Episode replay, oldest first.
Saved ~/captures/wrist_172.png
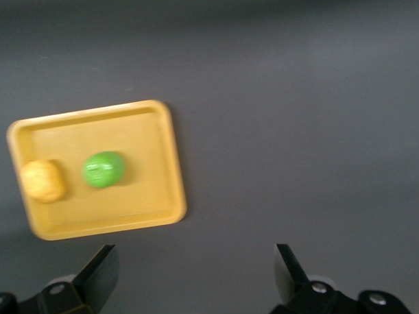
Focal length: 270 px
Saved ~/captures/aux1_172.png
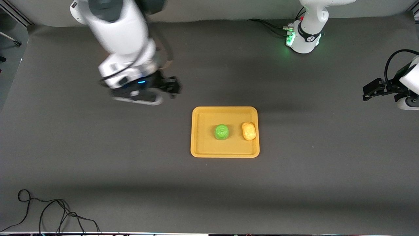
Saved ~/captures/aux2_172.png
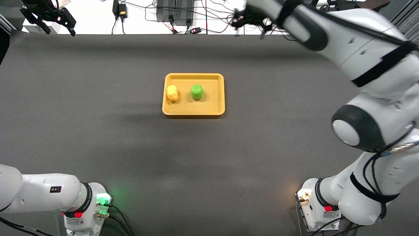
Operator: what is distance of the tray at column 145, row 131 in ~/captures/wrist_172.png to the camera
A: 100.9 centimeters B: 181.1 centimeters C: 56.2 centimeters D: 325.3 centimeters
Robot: C
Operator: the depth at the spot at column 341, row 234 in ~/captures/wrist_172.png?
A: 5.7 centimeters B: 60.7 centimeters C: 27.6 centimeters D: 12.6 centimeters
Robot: B
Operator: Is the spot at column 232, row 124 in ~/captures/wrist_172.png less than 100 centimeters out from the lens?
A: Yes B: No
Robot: A
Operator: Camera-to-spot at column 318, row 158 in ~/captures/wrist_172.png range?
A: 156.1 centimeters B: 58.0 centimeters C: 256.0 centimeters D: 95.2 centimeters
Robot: B
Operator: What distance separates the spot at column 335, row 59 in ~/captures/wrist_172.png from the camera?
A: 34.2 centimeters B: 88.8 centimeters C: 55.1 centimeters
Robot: C
